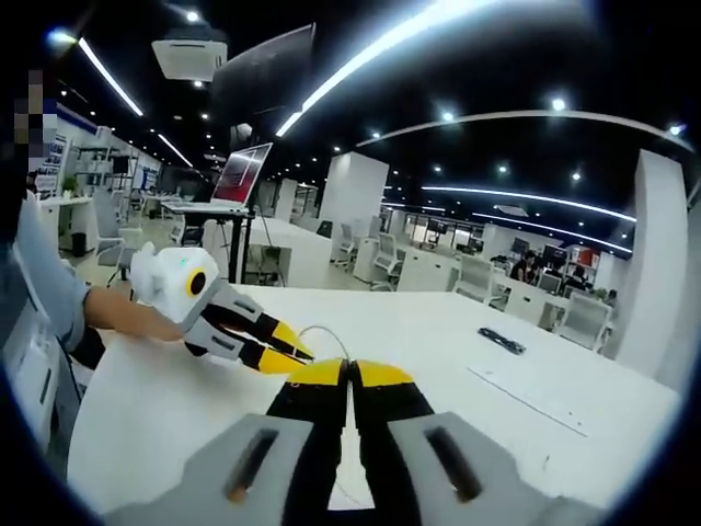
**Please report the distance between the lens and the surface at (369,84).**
251cm

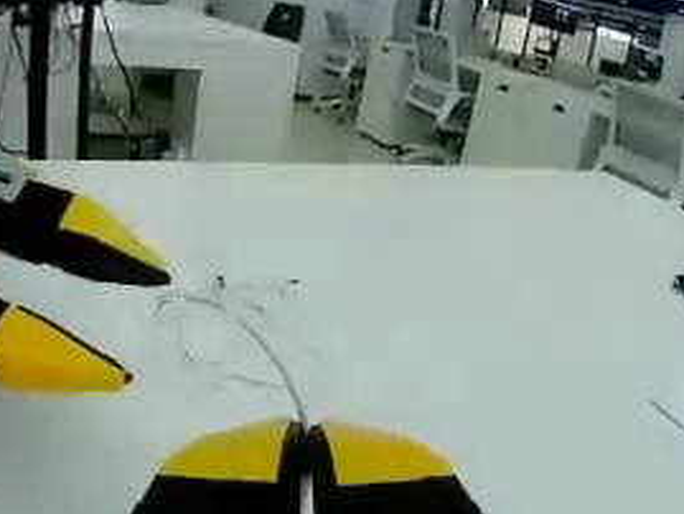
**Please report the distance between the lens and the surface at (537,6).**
466cm

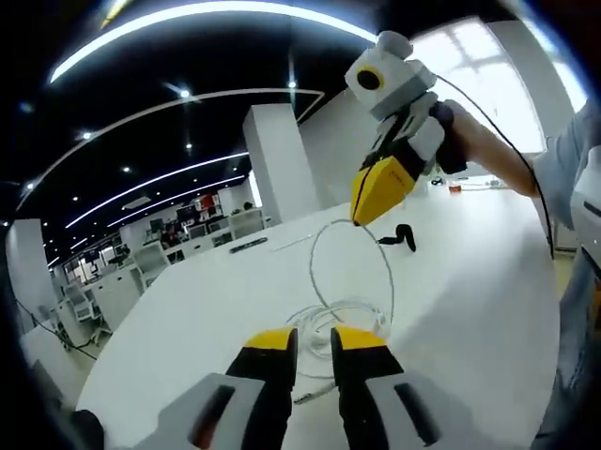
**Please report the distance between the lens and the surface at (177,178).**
444cm

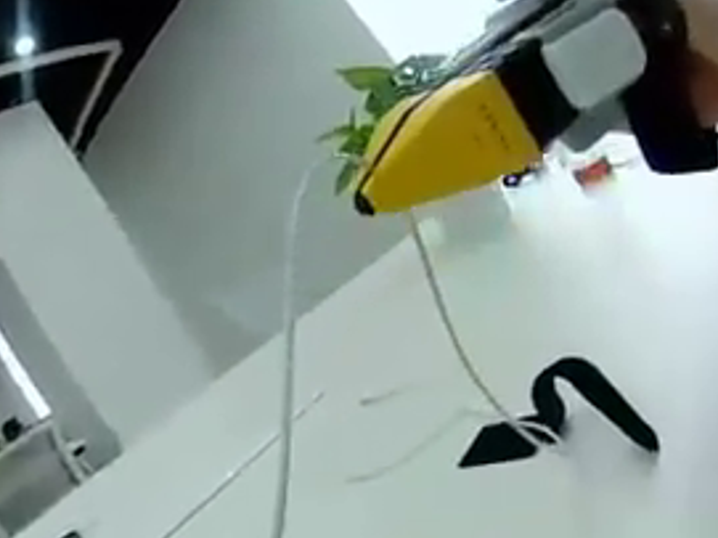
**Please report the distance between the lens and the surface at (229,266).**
349cm

